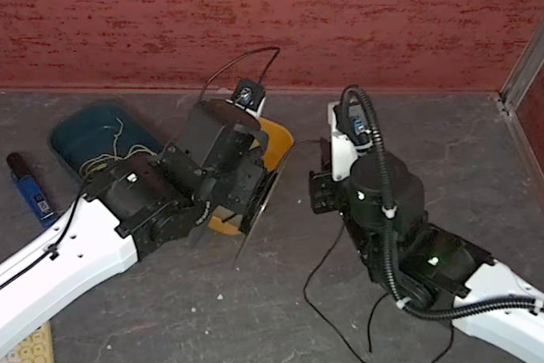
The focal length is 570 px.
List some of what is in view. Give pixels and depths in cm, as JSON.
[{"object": "teal plastic bin", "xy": [91, 135], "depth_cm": 114.9}]
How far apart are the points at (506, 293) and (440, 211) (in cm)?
56.0
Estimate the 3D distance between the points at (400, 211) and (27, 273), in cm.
33.9
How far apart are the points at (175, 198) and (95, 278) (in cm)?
9.6
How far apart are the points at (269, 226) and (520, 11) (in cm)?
64.3
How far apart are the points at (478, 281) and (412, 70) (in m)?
0.760
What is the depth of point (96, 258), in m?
0.473
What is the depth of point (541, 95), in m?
1.174
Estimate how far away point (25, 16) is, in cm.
112.4
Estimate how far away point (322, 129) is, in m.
1.180
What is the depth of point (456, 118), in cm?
120.4
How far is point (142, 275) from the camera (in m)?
0.971
